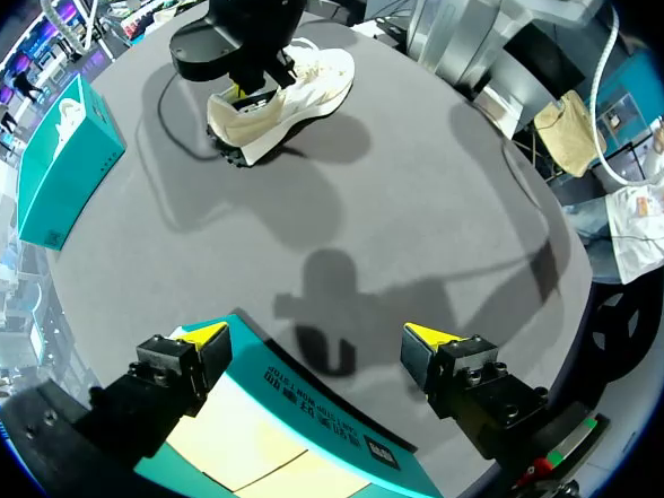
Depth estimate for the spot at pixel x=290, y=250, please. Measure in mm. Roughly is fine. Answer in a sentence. The spot at pixel x=290, y=250 is at a depth of 315 millimeters.
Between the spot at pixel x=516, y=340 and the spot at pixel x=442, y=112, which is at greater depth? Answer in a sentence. Between the spot at pixel x=516, y=340 and the spot at pixel x=442, y=112, the greater distance from the camera belongs to the spot at pixel x=442, y=112.
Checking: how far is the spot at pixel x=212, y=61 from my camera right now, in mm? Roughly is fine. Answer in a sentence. The distance between the camera and the spot at pixel x=212, y=61 comes out to 125 millimeters.
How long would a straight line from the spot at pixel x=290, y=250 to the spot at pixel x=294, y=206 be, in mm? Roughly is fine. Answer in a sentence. The 3D distance between the spot at pixel x=290, y=250 and the spot at pixel x=294, y=206 comes to 62 millimeters.
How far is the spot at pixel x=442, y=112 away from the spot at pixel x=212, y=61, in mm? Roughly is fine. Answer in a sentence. The real-world distance between the spot at pixel x=442, y=112 and the spot at pixel x=212, y=61 is approximately 418 millimeters.
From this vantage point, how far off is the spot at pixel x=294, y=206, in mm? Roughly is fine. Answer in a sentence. In camera coordinates, the spot at pixel x=294, y=206 has a depth of 326 millimeters.
